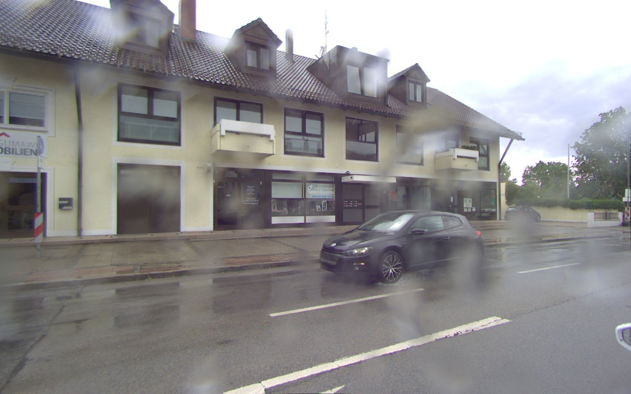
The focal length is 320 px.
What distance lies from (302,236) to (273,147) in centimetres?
441

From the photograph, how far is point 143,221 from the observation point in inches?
494

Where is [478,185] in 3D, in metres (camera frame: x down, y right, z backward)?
(-1.03, 12.02, -24.31)

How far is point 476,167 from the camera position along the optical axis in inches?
879

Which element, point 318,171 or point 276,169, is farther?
point 318,171

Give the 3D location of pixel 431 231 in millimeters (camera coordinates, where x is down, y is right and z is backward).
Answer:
(687, 2502, -7126)

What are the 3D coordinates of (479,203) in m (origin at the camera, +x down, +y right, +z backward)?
(0.29, 12.15, -24.28)

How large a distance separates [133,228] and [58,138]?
12.6 ft

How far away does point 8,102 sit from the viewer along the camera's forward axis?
10.8 meters

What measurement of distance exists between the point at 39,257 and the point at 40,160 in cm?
453

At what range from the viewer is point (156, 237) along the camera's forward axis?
38.1ft

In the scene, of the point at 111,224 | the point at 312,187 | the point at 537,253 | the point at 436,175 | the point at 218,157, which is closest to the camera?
the point at 537,253

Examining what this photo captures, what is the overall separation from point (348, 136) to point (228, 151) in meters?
9.58

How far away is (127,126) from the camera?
12338 millimetres

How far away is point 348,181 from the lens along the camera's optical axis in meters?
17.1

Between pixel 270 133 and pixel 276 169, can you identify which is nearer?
pixel 270 133

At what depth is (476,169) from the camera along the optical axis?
22.3m

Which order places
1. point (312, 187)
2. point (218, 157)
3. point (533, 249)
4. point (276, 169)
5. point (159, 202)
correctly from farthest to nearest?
point (312, 187), point (276, 169), point (218, 157), point (159, 202), point (533, 249)

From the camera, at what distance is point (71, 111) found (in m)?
11.5

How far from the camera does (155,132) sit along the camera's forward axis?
1282 centimetres

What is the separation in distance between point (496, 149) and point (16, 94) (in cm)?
2648

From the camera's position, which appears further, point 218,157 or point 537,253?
point 218,157

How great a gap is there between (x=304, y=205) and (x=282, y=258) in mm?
4986
